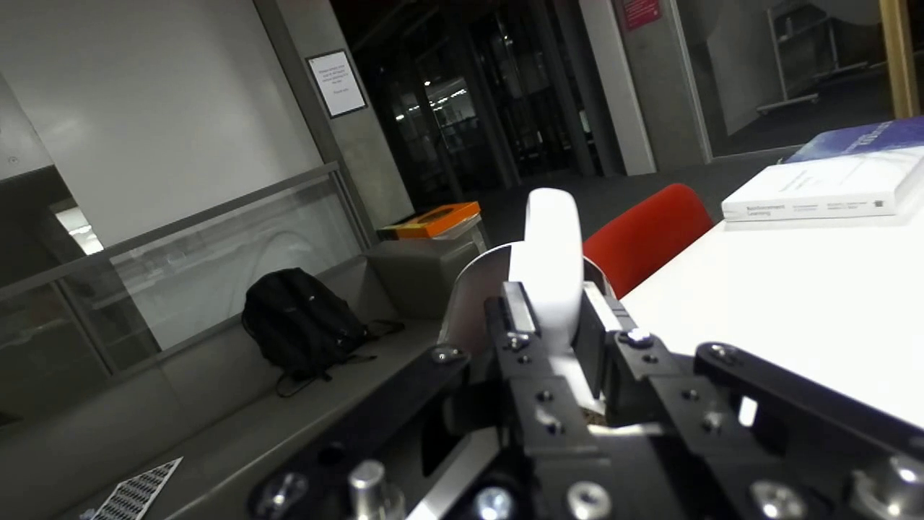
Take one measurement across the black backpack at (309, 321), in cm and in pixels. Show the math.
True span: about 35.2 cm
Opposite edges: (259, 347), (345, 303)
Span in the image = sqrt((345 - 259)^2 + (347 - 303)^2) = 97 px
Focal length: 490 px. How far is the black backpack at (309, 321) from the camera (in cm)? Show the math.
Distance = focal length * true span / span in the image = 490 * 35.2 / 97 = 177.8 cm
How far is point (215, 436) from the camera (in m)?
1.597
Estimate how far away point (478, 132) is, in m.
5.638
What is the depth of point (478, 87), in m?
5.421
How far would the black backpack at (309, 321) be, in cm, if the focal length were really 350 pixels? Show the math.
Distance = focal length * true span / span in the image = 350 * 35.2 / 97 = 127.0 cm
